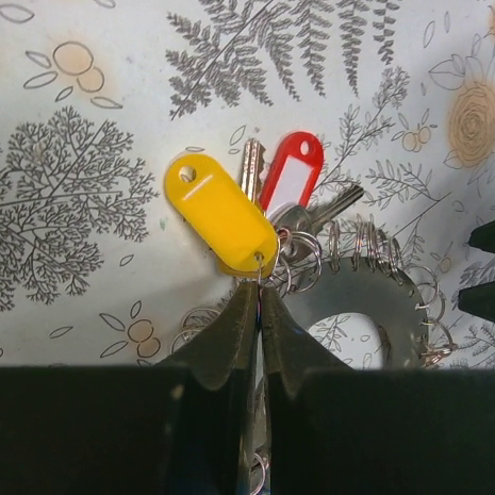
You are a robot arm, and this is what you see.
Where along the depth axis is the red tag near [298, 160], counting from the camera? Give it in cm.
17.3 centimeters.
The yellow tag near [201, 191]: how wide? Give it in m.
0.022 meters.
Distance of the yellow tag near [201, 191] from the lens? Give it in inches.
5.9 inches.
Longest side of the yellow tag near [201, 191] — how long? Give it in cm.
5.0 centimeters.
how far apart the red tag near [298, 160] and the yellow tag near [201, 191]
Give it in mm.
47 millimeters.
